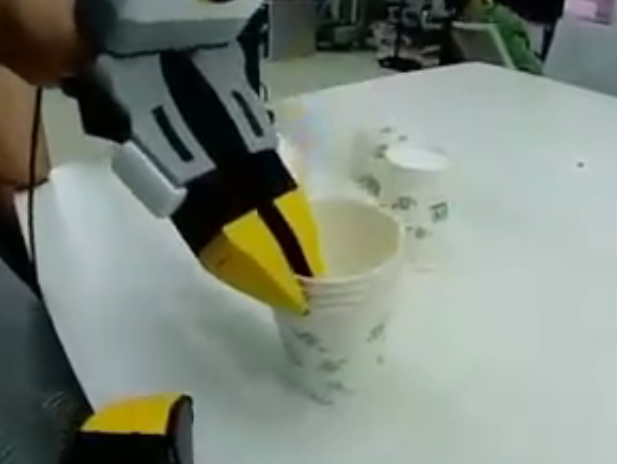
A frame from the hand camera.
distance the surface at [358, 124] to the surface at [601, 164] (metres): 0.368
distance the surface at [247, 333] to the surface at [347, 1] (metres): 5.276
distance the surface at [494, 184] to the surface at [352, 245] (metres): 0.313
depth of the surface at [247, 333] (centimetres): 30.0
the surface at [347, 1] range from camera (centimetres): 477.6
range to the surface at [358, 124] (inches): 26.1
